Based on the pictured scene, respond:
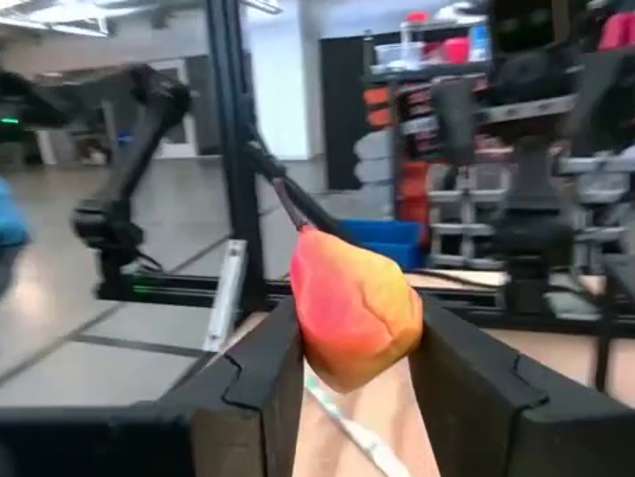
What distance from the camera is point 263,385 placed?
6.4 cm

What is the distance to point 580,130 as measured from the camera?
0.248 m

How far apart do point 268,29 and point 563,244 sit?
15.287 feet

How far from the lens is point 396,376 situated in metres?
0.476

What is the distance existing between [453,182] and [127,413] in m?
2.188

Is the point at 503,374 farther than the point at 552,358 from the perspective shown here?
No

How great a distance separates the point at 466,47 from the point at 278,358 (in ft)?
8.281

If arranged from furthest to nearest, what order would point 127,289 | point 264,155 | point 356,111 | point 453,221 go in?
1. point 356,111
2. point 453,221
3. point 127,289
4. point 264,155

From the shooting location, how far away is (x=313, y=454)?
379 millimetres

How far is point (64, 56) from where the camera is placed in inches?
180.86

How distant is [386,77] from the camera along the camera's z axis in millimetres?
2312

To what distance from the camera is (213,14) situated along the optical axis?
1.755 ft

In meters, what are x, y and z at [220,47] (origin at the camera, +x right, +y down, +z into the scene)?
(-0.118, -0.231, 0.542)

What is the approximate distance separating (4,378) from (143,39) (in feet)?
12.097

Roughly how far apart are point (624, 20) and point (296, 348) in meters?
2.264

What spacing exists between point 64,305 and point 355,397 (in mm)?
2824

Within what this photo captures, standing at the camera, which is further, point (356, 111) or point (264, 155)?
point (356, 111)

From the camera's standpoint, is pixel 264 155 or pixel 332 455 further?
pixel 264 155

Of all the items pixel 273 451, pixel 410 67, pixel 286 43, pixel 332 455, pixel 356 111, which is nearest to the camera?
pixel 273 451

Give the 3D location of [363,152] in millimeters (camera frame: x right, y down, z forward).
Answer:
(262, -496, 2597)

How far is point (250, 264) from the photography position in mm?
620

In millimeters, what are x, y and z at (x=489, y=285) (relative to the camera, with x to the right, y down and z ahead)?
(240, 66, 632)

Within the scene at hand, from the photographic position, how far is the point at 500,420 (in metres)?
0.062
